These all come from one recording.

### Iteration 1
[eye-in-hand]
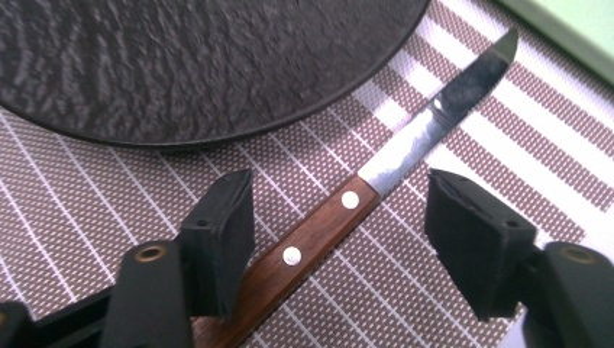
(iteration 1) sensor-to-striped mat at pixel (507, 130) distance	130 mm
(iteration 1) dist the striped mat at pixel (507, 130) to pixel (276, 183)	97 mm

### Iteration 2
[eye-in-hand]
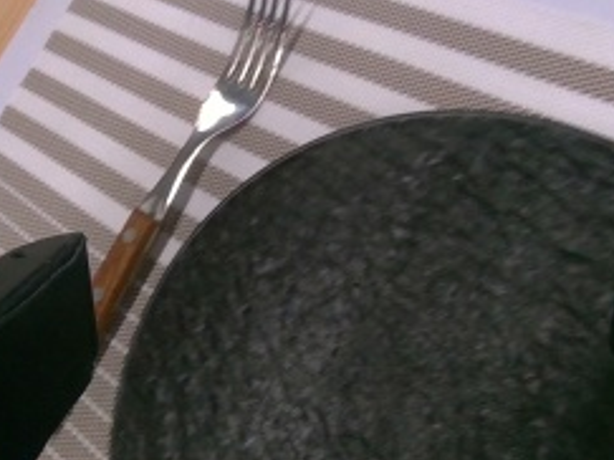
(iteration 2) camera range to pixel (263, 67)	227 mm

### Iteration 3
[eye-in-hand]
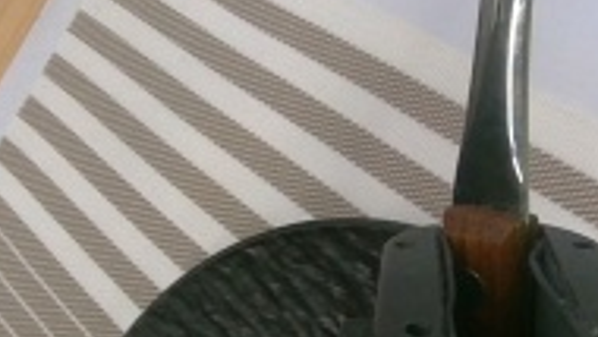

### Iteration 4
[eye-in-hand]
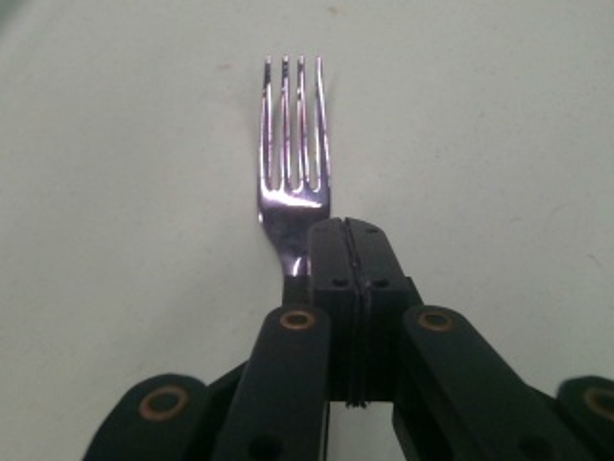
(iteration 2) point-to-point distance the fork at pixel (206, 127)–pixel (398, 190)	92 mm
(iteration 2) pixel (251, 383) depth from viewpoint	182 mm
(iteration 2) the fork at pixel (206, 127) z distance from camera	228 mm
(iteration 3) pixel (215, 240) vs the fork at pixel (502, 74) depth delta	154 mm
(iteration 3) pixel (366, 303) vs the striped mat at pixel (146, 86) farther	The striped mat at pixel (146, 86)
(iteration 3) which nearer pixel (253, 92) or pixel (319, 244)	Pixel (319, 244)
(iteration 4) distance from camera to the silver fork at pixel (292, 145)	146 mm
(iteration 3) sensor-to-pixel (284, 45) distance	262 mm
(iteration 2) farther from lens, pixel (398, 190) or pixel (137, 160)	Pixel (137, 160)
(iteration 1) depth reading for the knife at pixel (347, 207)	113 mm
